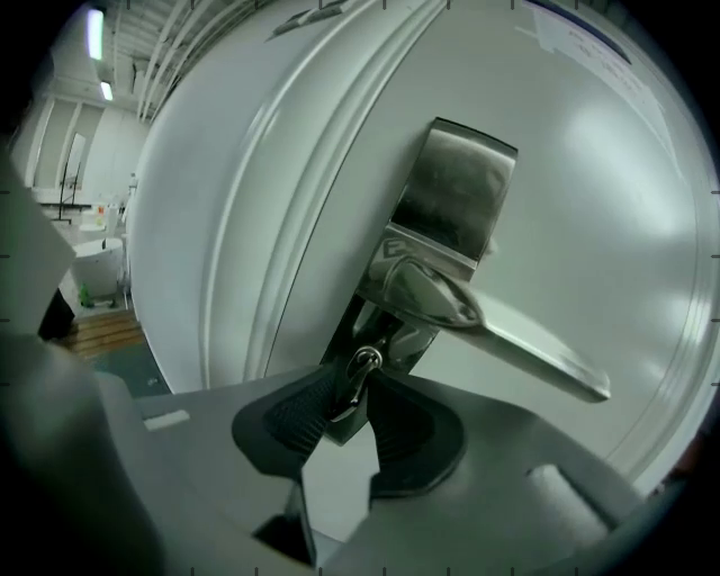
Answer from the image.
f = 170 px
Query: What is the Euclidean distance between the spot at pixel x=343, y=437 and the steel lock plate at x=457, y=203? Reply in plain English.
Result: The segment joining the spot at pixel x=343, y=437 and the steel lock plate at x=457, y=203 has a length of 251mm.
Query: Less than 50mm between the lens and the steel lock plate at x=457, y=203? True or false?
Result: false
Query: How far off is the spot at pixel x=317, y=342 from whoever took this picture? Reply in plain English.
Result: Along the camera's viewing axis, the spot at pixel x=317, y=342 is 159mm out.
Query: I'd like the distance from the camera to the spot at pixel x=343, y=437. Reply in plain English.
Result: The spot at pixel x=343, y=437 is at a depth of 157mm.
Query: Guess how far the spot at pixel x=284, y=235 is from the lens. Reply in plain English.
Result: The range from the camera to the spot at pixel x=284, y=235 is 150mm.
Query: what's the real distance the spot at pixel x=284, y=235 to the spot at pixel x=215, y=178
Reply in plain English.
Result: Going straight from the spot at pixel x=284, y=235 to the spot at pixel x=215, y=178 covers 183mm.
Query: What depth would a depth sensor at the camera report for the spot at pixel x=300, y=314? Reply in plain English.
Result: Looking through the camera, the spot at pixel x=300, y=314 is about 161mm away.
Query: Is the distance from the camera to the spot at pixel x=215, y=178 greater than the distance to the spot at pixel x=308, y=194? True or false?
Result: true
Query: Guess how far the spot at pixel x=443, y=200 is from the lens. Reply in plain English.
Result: The depth of the spot at pixel x=443, y=200 is 101mm.
